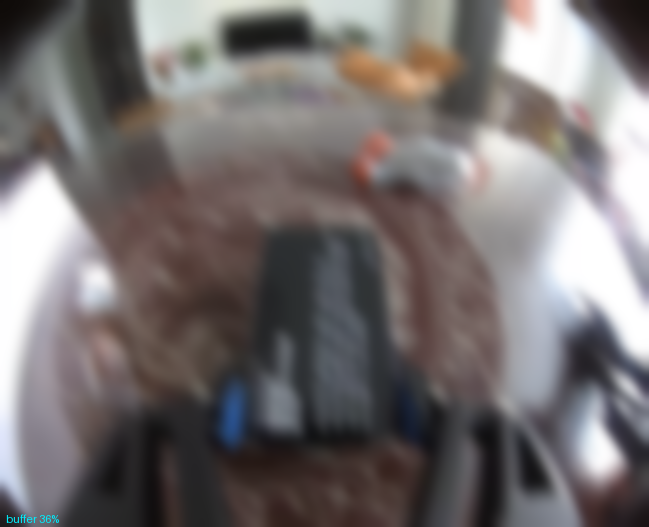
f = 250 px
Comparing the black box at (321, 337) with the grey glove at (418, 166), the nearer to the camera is the black box.
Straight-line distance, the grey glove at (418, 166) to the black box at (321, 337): 17 centimetres.
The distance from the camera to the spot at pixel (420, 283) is 15 centimetres.
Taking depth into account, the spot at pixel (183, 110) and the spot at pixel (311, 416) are 266 centimetres apart.
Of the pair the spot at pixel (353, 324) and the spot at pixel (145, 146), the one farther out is the spot at pixel (145, 146).
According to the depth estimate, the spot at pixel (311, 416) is 8 centimetres from the camera.
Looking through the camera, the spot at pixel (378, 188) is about 20 centimetres away.
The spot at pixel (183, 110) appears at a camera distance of 171 centimetres.
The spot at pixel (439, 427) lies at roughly 6 centimetres from the camera.
